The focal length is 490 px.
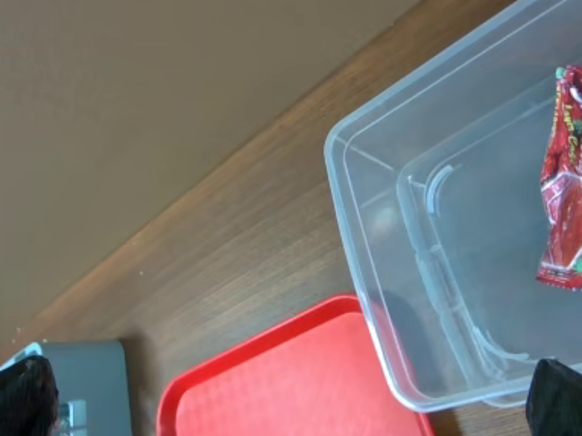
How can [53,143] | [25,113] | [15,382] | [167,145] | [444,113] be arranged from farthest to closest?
[167,145], [53,143], [25,113], [444,113], [15,382]

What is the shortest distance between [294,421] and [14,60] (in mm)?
372

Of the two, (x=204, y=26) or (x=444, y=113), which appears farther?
(x=204, y=26)

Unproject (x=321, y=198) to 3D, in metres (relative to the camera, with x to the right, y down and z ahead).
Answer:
(0.028, -0.019, 0.459)

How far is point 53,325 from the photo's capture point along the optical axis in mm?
755

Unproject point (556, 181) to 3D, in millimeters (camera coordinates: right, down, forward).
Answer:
(164, -23, 301)

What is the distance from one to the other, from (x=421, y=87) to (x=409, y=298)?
0.135 meters

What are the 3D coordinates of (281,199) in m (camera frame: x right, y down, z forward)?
(-0.009, -0.018, 0.492)

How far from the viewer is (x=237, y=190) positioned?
538mm

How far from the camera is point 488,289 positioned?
341mm

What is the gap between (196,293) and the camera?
54.8 centimetres

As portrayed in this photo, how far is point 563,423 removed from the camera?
84mm

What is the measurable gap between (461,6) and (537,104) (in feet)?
0.381

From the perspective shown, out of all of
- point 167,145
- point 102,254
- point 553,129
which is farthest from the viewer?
point 102,254

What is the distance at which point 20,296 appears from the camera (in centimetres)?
73.6

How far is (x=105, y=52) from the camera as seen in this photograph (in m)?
0.395

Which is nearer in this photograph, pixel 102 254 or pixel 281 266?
pixel 281 266

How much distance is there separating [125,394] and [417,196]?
424mm

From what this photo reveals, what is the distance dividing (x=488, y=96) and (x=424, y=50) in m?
0.104

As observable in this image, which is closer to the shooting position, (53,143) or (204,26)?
(204,26)

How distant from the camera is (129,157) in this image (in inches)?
20.47

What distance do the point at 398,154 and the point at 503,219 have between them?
8.7 centimetres

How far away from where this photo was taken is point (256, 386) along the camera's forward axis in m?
0.461
